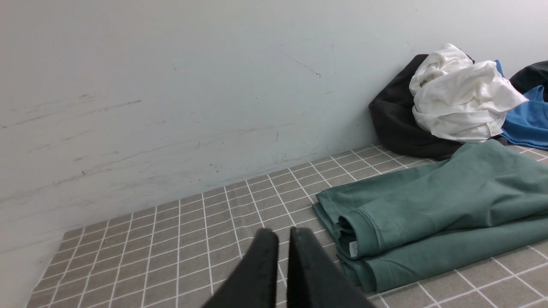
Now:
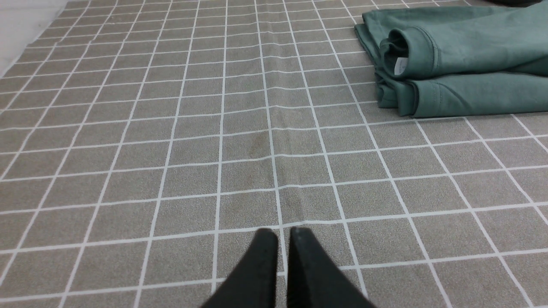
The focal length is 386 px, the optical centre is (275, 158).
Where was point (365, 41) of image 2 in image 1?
[323, 220]
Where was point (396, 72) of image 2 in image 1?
[352, 254]
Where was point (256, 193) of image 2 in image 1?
out of view
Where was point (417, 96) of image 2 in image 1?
[373, 275]
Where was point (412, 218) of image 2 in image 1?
out of view
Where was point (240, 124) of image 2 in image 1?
out of view
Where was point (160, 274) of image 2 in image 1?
out of view
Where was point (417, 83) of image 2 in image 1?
[370, 263]
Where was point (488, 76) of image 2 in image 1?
[424, 243]
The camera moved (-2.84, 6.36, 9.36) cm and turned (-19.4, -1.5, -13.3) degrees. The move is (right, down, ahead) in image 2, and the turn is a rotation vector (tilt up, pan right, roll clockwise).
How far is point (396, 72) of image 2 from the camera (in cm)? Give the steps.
In image 1: (352, 254)
Lens distortion: small
Without the rotation = (352, 254) rotated by (19.4, 1.5, 13.3) degrees = (351, 138)
Disparity in y = 138 - 72 = 66 px
Pixels from centre = 138 - 158 = -20 px
Depth = (focal length * move down - pixels from centre * move ahead) / disparity = (386 * 6.36 - (-20) * 9.36) / 66 = (2454.96 - (-187.2)) / 66 = 2642.16 / 66 = 40.0 cm
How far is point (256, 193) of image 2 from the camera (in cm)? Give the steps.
In image 1: out of view, so can't triangulate
Depth ≈ 31.6 cm
